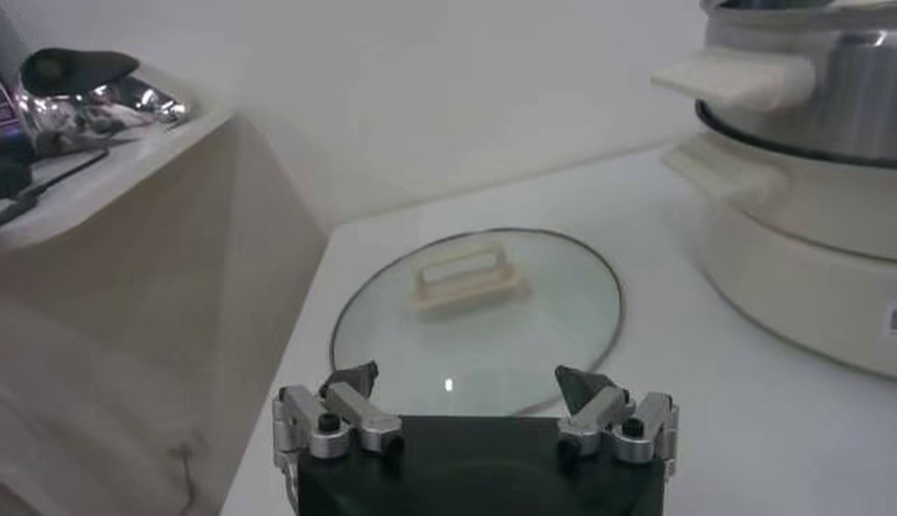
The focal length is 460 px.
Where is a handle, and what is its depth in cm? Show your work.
Location: (758, 82)
Edges: (661, 70), (813, 87)
Span in the image = √((813 − 661)² + (87 − 70)²) = 153 px
Physical span ≈ 8.5 cm
Depth = focal length × physical span ÷ span in the image = 460 × 8.5 ÷ 153 = 25.6 cm
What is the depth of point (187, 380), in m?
0.87
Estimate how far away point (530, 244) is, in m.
0.52
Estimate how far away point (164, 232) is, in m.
0.70
